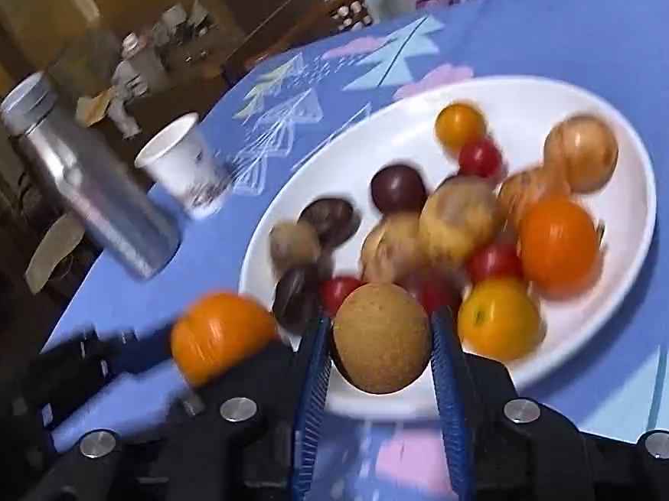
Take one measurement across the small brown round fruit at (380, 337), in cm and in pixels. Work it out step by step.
Physical size ~ 2.9 cm
Edge pixels: (380, 283), (380, 395)
Apparent size = 395 - 283 = 112 px
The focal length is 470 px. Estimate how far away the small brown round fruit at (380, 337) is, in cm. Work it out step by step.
Distance from the camera = focal length * physical size / apparent size = 470 * 2.9 / 112 = 12.2 cm
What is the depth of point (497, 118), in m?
0.336
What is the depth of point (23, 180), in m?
1.895
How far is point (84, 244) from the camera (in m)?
1.547
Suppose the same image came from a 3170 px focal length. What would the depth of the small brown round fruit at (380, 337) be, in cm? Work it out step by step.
Distance from the camera = focal length * physical size / apparent size = 3170 * 2.9 / 112 = 82.1 cm
